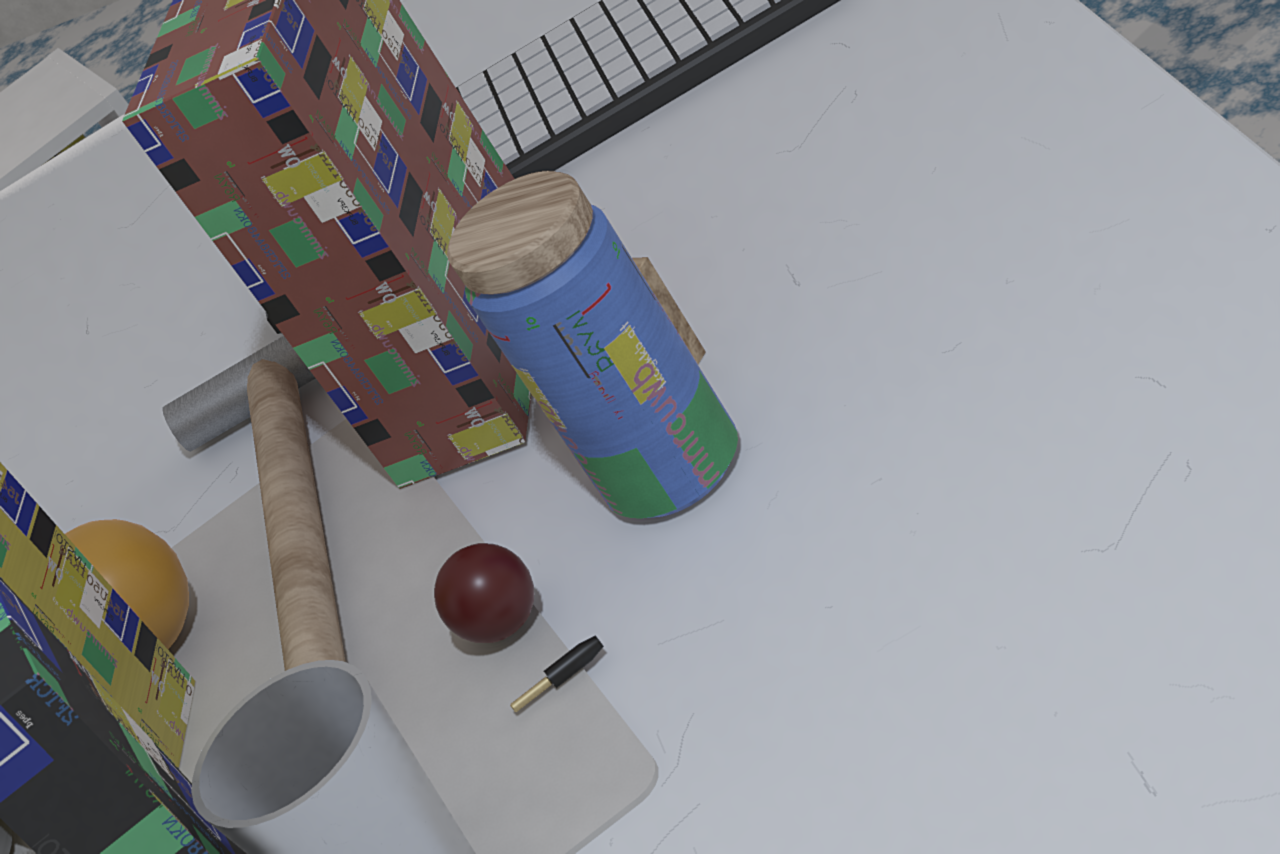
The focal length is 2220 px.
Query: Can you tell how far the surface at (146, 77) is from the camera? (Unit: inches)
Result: I'd say 35.7 inches.
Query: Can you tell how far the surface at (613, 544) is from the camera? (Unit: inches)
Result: I'd say 35.6 inches.
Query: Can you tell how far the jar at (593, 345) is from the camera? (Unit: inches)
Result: I'd say 33.2 inches.
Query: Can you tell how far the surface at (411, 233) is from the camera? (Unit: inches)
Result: I'd say 37.2 inches.
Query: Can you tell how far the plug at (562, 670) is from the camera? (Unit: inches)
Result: I'd say 33.3 inches.
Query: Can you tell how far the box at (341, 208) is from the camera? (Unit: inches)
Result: I'd say 35.8 inches.
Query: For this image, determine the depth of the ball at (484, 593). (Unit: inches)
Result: 34.0 inches from the camera.
